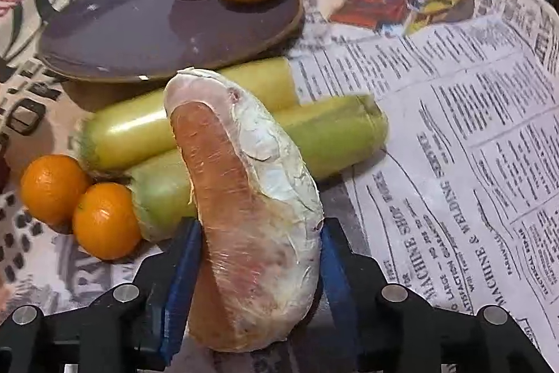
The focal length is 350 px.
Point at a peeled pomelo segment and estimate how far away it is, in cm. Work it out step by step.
Location: (252, 183)
Edges: (197, 212), (319, 198)
Size in pixels = √((319 − 197)² + (212 − 198)²) = 123 px
Actual size ≈ 4.1 cm
Depth = focal length × actual size / size in pixels = 350 × 4.1 / 123 = 11.7 cm
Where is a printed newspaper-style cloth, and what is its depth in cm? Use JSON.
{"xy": [485, 198], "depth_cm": 13.9}
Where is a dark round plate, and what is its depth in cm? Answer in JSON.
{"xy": [130, 29], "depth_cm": 24.2}
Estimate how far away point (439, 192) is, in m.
0.145
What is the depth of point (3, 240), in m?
0.150
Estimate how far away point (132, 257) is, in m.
0.141
